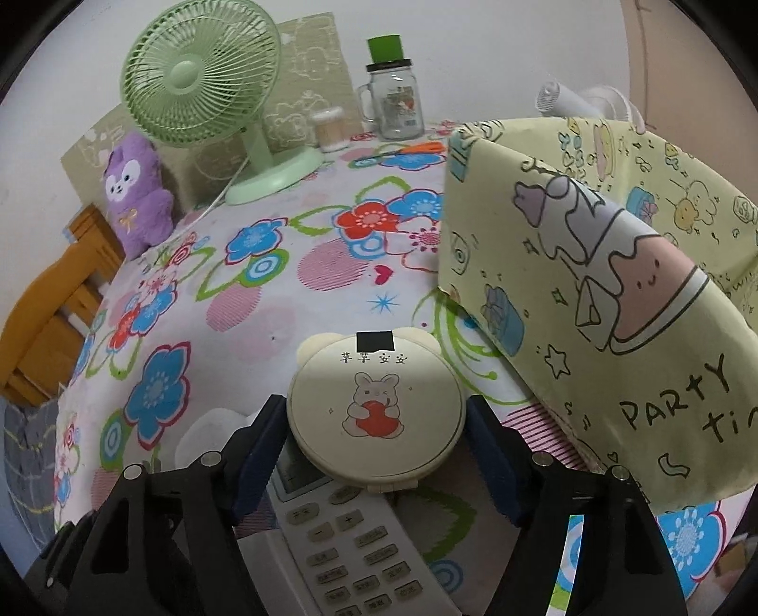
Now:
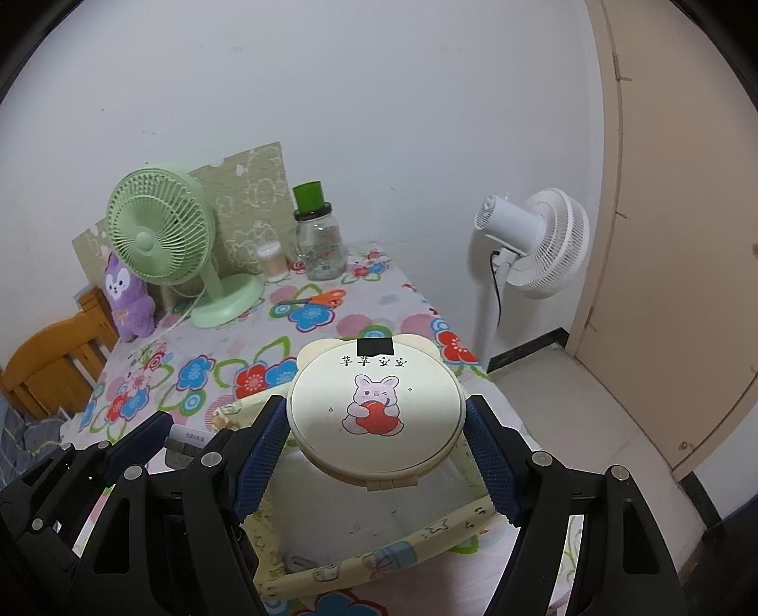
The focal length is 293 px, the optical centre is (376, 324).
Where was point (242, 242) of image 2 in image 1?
[287, 116]
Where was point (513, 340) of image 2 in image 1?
hidden
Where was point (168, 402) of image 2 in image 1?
[214, 282]
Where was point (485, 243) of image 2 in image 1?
hidden
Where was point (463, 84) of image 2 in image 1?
out of view
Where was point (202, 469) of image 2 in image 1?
on the gripper
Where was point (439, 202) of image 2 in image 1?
[496, 87]
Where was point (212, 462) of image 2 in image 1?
on the gripper
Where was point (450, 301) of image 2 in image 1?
hidden
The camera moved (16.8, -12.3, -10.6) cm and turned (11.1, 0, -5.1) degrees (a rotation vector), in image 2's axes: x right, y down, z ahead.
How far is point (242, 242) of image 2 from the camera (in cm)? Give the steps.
In image 1: (287, 116)
Lens distortion: too large to triangulate
Depth ~ 59.0 cm
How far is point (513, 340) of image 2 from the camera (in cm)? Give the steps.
In image 1: hidden, so can't triangulate
Depth ~ 115.1 cm
